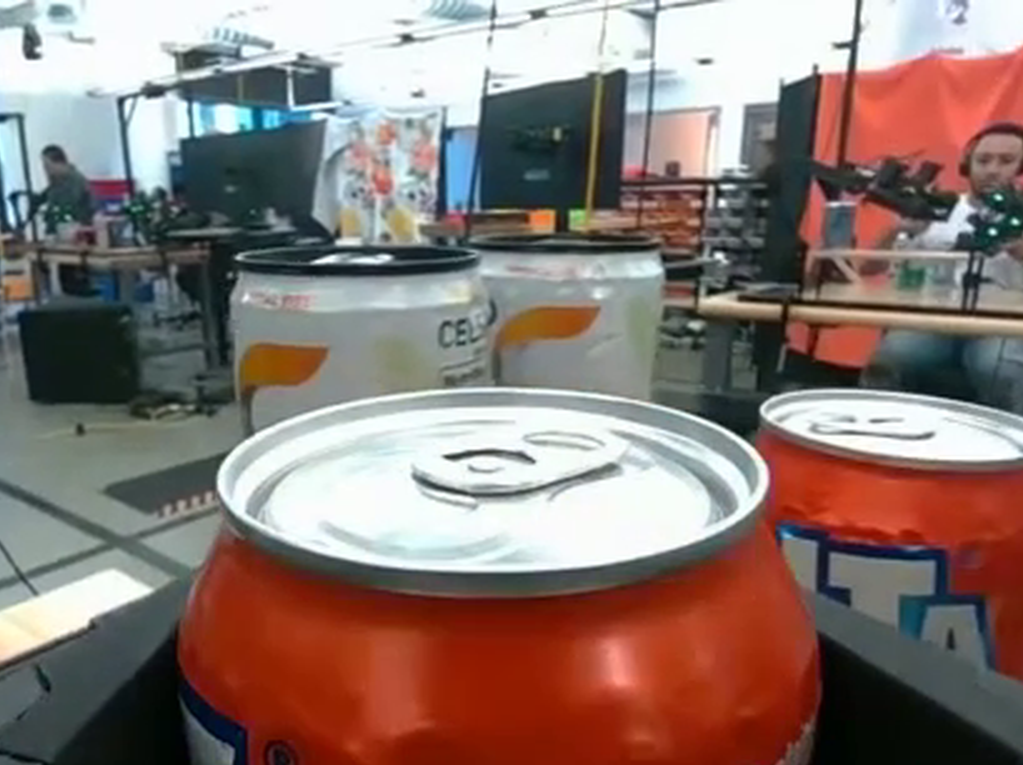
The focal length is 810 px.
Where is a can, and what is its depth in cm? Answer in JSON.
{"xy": [496, 641], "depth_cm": 6.3}
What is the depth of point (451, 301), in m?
0.165
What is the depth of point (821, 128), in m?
3.559
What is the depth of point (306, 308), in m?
0.159
